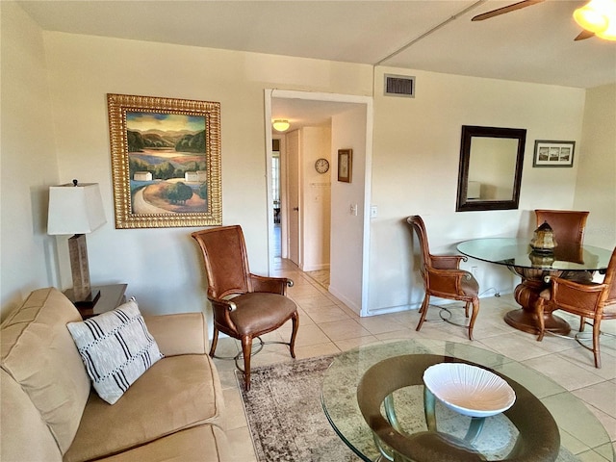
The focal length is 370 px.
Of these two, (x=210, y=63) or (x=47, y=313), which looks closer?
(x=47, y=313)

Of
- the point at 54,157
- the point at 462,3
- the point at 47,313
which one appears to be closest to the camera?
the point at 47,313

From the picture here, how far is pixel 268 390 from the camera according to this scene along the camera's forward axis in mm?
2479

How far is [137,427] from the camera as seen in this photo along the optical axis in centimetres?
148

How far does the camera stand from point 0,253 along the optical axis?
5.82ft

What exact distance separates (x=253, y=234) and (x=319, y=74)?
5.04 feet

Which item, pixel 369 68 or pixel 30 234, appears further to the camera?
pixel 369 68

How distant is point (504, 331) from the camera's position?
3.46m

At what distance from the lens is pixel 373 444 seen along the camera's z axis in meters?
1.52

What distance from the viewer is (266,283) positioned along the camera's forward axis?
3.05 metres

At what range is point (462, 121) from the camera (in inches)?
152

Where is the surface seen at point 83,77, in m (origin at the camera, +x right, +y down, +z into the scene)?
(-1.62, -1.11, 2.65)

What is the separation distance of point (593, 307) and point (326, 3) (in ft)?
9.66

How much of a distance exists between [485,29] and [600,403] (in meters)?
2.59

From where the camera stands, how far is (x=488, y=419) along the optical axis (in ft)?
5.16

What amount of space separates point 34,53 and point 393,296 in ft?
11.8

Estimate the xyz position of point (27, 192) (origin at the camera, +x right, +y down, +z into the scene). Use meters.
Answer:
(-1.63, -0.23, 2.13)

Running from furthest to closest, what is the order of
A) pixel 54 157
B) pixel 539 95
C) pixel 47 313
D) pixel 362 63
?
pixel 539 95 > pixel 362 63 > pixel 54 157 > pixel 47 313

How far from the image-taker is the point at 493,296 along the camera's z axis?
439cm

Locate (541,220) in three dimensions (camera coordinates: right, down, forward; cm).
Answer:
(263, -11, 415)

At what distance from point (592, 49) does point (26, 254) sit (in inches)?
171

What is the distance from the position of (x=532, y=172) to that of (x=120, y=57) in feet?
14.4

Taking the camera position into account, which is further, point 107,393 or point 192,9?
point 192,9
